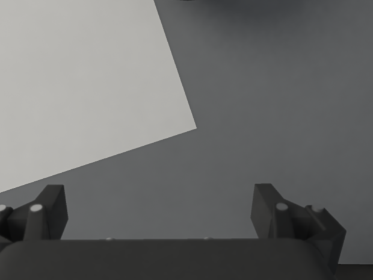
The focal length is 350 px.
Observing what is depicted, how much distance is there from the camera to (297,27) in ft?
0.969

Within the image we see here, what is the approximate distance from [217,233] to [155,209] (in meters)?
0.076

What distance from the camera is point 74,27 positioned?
0.914 ft

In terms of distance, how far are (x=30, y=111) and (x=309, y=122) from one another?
259mm

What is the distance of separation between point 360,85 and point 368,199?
5.12 inches

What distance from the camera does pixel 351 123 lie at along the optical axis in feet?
1.112

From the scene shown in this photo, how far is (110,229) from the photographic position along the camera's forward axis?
1.216ft

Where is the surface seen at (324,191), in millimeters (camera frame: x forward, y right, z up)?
(371, 142, -54)

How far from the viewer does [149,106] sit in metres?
0.314

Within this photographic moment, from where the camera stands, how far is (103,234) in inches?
14.68

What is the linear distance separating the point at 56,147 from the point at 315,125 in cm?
24.7

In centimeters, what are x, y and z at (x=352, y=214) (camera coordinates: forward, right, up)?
(38.7, 17.9, -8.0)

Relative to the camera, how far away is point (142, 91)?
30.7 centimetres

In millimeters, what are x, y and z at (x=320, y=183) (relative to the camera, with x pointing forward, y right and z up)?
(366, 137, -45)

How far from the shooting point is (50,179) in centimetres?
33.8

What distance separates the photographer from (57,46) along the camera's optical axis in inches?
11.17

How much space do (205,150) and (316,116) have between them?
10.8 cm
